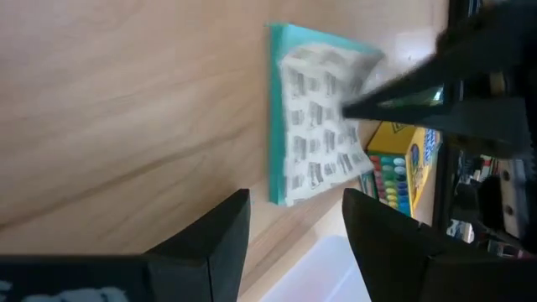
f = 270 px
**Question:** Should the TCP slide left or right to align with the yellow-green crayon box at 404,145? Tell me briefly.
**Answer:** Right for the yellow-green crayon box at 404,145.

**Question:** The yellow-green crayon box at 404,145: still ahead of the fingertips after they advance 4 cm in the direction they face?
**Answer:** Yes

